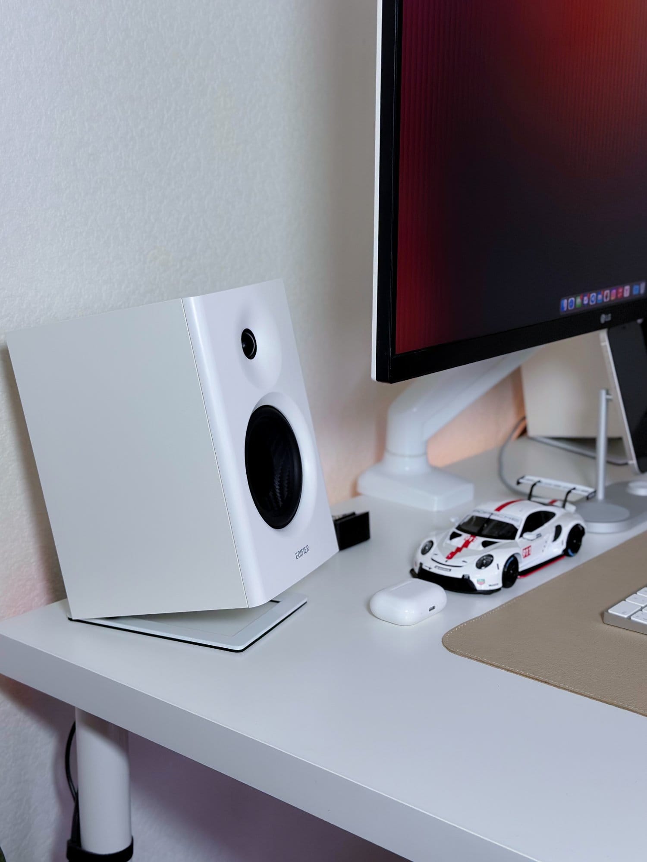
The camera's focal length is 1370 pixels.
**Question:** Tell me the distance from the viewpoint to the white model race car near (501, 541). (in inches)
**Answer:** 43.8 in.

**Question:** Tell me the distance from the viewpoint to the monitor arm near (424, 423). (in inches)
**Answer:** 53.0 in.

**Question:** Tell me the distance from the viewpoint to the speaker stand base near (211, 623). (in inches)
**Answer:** 40.6 in.

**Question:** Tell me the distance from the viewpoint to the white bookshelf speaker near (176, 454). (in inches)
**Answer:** 38.1 in.

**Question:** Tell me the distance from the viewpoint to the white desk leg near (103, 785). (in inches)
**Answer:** 42.0 in.

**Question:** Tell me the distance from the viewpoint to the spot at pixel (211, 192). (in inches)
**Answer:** 47.8 in.

